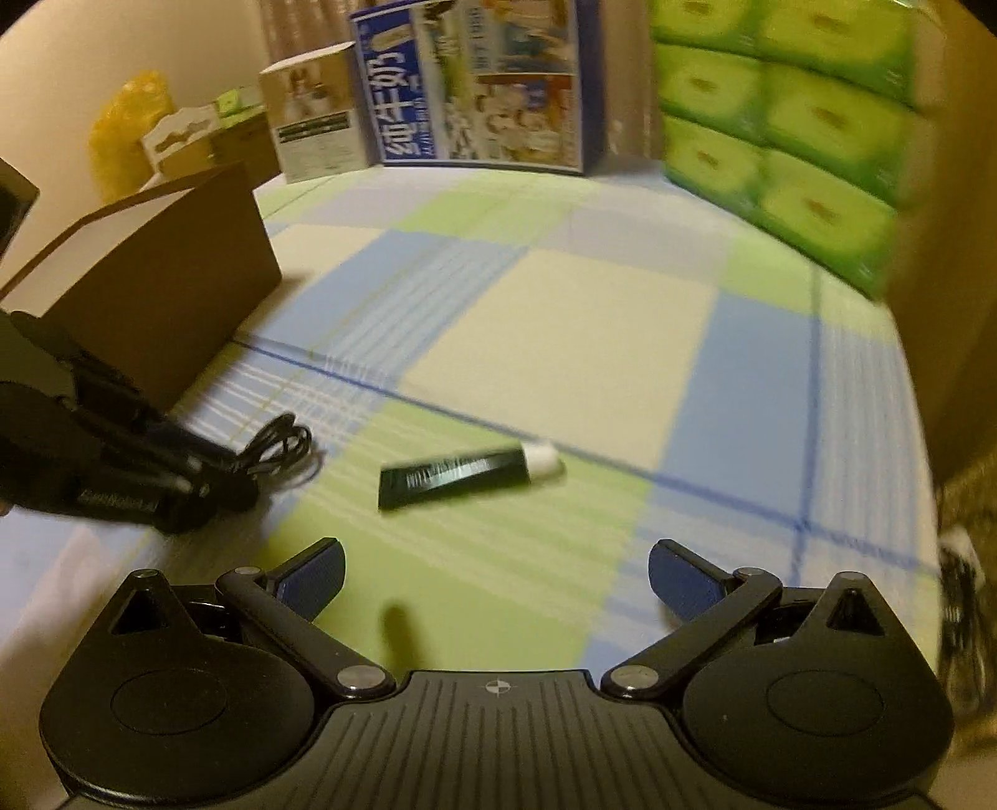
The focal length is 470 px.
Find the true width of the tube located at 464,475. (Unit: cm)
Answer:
I'd estimate 1.9 cm.
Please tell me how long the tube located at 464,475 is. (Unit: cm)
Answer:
I'd say 8.5 cm.
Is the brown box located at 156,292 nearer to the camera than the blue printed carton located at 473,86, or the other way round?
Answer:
It's the brown box.
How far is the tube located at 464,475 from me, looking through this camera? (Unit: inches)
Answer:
The depth is 8.2 in.
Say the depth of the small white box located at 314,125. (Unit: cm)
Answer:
That's 49.1 cm.
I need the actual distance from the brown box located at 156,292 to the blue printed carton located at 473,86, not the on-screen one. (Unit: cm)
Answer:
My estimate is 38.7 cm.
